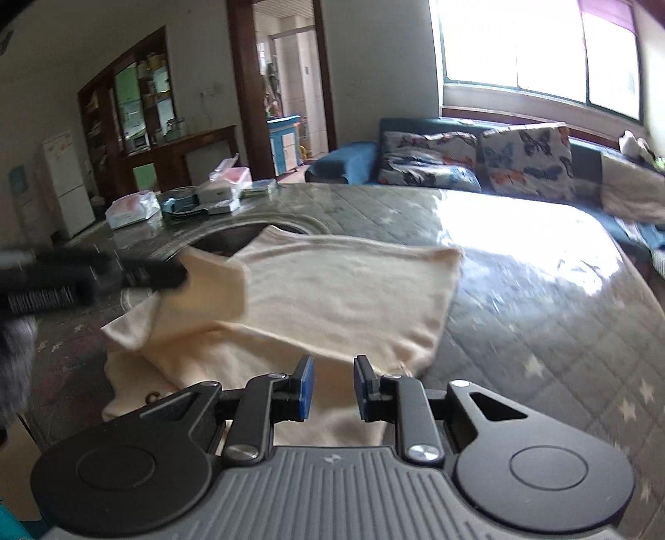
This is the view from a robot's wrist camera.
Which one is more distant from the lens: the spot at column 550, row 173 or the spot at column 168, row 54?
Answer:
The spot at column 168, row 54
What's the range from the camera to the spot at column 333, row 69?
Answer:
1.81 meters
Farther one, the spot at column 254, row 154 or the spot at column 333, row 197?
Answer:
The spot at column 254, row 154
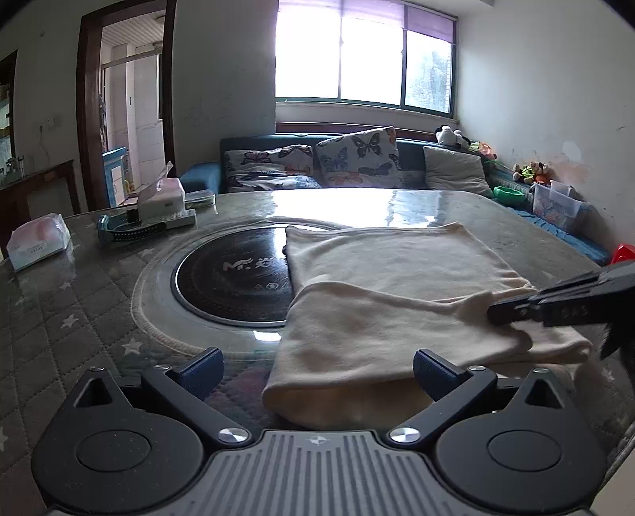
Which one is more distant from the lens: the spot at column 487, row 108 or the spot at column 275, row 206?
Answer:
The spot at column 487, row 108
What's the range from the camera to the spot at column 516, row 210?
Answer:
1.82 meters
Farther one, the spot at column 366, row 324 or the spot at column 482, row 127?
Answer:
The spot at column 482, row 127
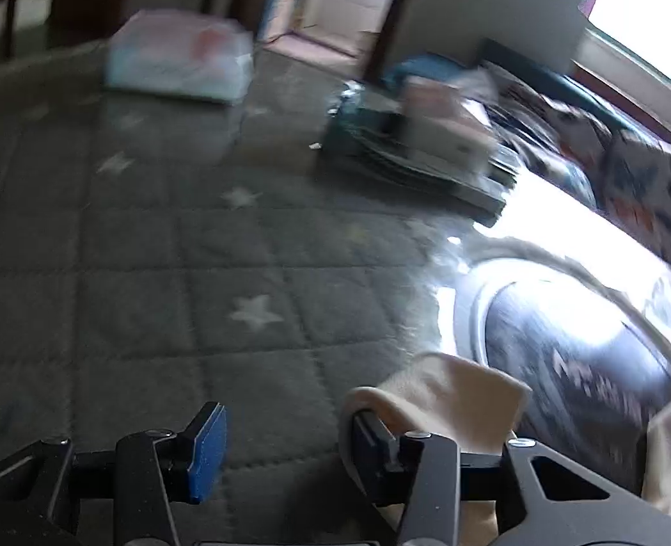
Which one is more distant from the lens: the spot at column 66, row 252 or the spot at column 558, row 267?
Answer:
The spot at column 558, row 267
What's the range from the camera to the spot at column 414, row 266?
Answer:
0.31 meters
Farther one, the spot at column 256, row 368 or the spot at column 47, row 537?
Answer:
The spot at column 256, row 368
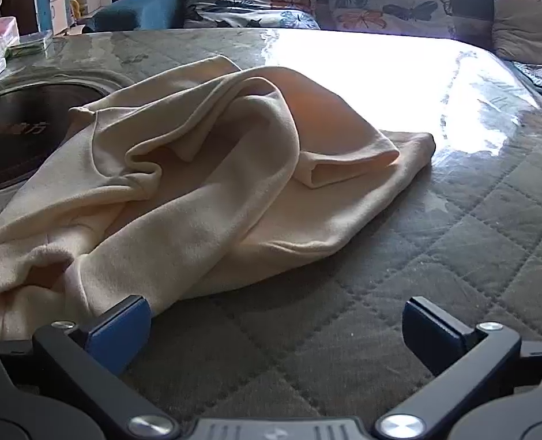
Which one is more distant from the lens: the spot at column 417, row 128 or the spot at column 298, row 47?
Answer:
The spot at column 298, row 47
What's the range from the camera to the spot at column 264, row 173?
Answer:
0.24 meters
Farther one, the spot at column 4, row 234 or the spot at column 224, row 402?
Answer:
The spot at column 4, row 234
